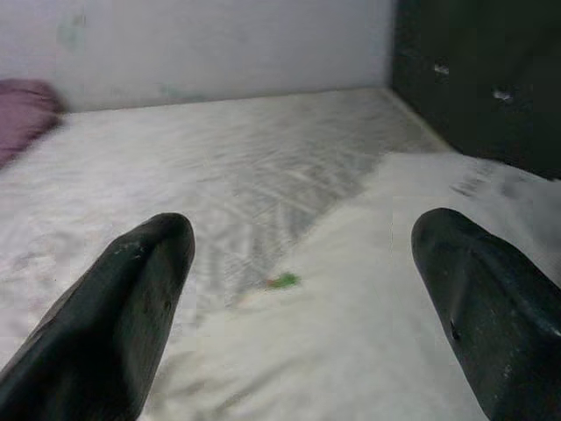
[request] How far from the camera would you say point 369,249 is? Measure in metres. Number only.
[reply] 0.40
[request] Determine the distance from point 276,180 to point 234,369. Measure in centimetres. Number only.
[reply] 56
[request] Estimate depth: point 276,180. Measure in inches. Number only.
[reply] 33
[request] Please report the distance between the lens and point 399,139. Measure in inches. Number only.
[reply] 38
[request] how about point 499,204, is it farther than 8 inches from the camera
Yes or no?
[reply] yes
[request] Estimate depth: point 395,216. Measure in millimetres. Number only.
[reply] 434
